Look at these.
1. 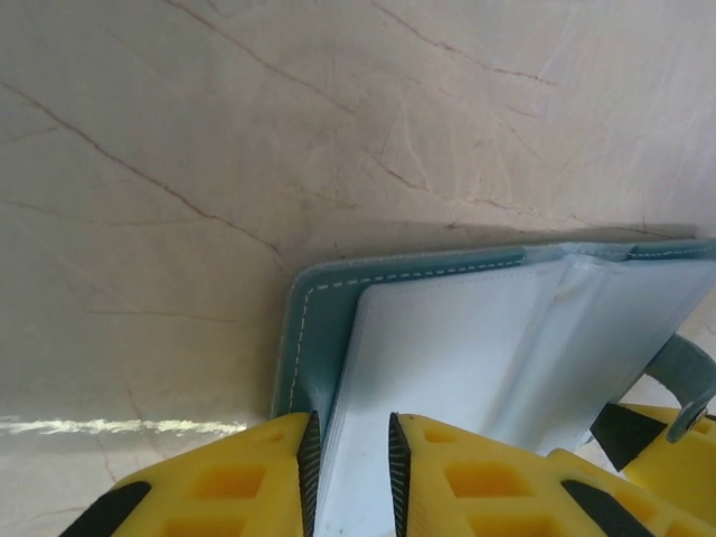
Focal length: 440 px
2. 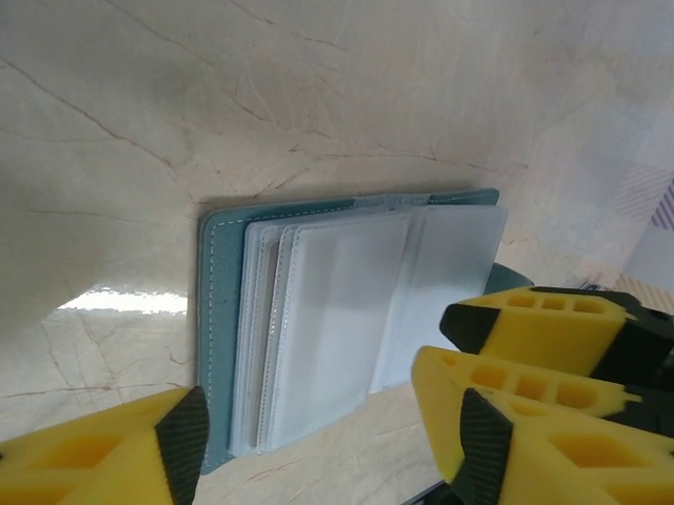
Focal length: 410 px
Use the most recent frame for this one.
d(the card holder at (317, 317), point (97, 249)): 7 centimeters
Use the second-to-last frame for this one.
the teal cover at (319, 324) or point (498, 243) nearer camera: The teal cover at (319, 324)
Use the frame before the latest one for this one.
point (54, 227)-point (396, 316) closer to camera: Point (54, 227)
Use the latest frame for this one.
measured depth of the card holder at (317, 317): 15 centimeters
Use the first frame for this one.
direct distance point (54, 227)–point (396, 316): 6 centimeters
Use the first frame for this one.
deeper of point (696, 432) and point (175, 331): Point (696, 432)
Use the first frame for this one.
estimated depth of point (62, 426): 8 centimeters
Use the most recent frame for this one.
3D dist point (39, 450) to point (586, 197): 39 centimeters
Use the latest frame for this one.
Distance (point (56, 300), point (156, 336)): 3 centimeters
